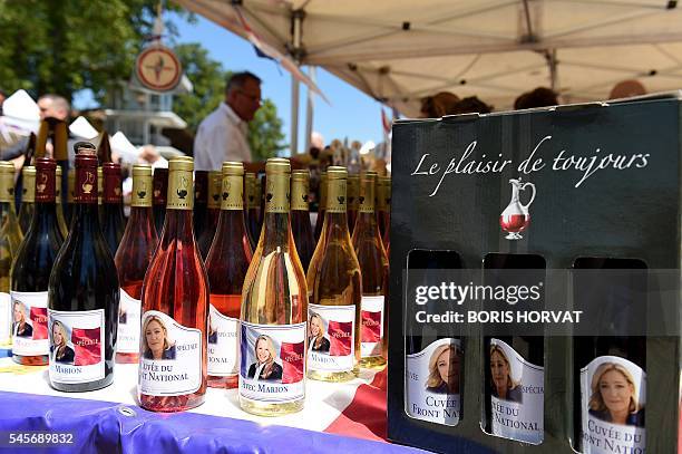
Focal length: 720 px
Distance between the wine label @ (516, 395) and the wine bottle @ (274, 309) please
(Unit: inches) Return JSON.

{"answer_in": 11.8}

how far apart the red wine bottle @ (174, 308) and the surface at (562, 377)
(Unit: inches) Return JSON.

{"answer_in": 17.3}

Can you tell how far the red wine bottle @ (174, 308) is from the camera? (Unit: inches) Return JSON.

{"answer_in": 33.3}

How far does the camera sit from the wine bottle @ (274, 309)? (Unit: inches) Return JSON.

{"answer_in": 34.1}

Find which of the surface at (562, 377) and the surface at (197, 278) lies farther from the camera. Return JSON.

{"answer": "surface at (197, 278)"}

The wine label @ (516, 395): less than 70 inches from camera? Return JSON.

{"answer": true}

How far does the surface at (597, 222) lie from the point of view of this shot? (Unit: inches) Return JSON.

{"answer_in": 26.5}

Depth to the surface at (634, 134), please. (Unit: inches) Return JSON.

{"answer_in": 25.9}

